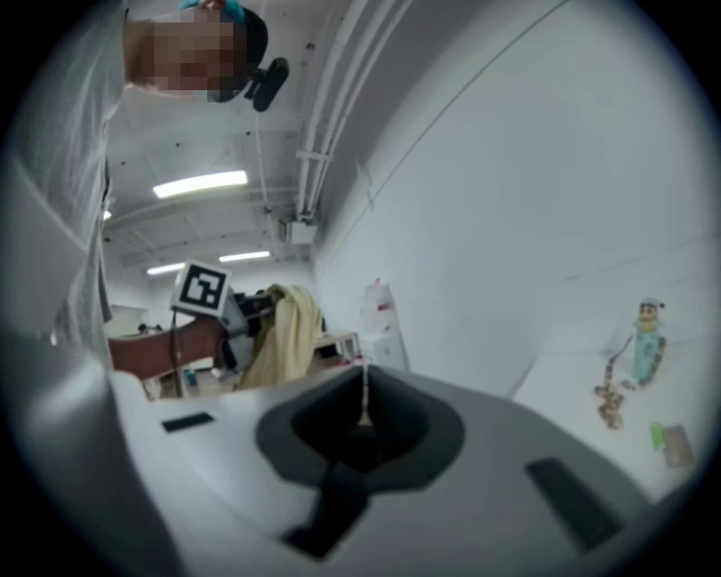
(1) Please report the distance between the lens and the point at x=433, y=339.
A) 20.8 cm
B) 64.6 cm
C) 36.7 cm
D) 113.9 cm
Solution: D
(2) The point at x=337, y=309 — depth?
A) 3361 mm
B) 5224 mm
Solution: A
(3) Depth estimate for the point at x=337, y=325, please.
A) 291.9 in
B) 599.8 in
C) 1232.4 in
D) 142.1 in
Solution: D
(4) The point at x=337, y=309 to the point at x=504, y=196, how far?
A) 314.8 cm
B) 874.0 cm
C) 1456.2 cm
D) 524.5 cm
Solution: A
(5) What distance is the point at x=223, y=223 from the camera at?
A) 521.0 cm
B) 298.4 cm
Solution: B
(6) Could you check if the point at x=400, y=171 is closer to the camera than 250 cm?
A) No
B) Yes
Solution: B
